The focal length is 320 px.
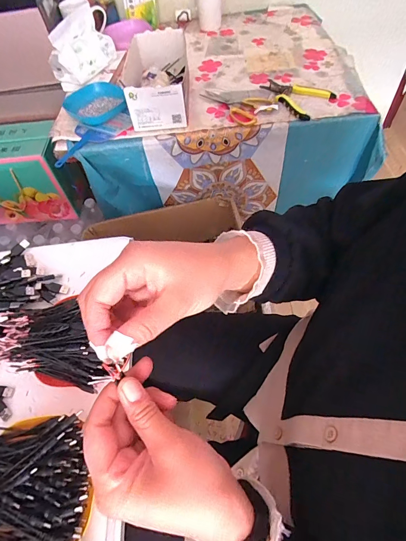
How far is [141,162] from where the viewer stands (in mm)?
737

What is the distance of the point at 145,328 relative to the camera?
220 millimetres

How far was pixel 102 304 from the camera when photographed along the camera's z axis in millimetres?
221

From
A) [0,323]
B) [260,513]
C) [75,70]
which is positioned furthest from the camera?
[75,70]

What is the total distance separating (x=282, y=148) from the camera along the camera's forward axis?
73.6cm

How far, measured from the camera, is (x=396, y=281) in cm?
27.2

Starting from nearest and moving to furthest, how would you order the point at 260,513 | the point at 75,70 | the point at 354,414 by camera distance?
the point at 260,513 < the point at 354,414 < the point at 75,70

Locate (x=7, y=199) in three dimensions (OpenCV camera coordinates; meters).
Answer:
(-0.566, -0.206, 0.917)

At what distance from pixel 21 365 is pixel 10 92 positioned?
2.556ft

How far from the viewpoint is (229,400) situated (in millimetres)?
515

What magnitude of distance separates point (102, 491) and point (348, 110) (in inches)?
31.14

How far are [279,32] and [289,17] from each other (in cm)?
9.7

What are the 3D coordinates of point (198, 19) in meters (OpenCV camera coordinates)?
(-0.015, -0.754, 0.953)

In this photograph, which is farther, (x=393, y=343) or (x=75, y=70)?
(x=75, y=70)

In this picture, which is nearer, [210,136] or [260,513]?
[260,513]

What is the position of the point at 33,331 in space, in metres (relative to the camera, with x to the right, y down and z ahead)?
(-0.226, 0.081, 0.423)

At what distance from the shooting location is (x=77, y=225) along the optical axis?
982mm

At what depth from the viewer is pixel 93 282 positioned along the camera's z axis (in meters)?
0.22

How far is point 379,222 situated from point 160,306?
21.4 cm

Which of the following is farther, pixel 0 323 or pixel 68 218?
pixel 68 218

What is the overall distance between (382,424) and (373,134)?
2.228 ft

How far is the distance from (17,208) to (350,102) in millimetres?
935

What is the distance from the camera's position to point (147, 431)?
0.705 ft
